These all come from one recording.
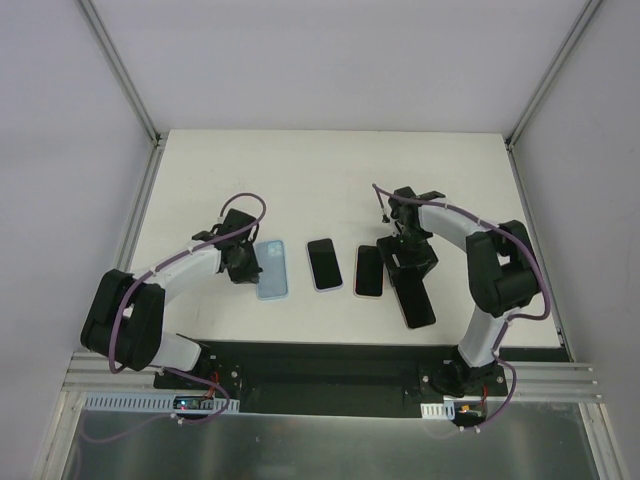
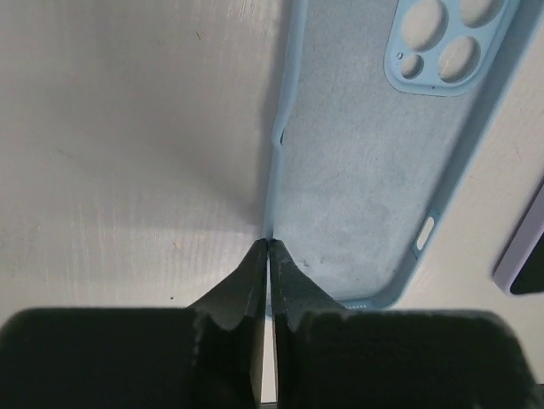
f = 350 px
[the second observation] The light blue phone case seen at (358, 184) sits 0.15 m from the camera.
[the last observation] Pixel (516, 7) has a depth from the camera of 0.12 m.
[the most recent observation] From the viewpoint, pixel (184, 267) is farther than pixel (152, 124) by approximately 0.04 m.
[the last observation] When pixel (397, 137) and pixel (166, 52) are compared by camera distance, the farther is pixel (397, 137).
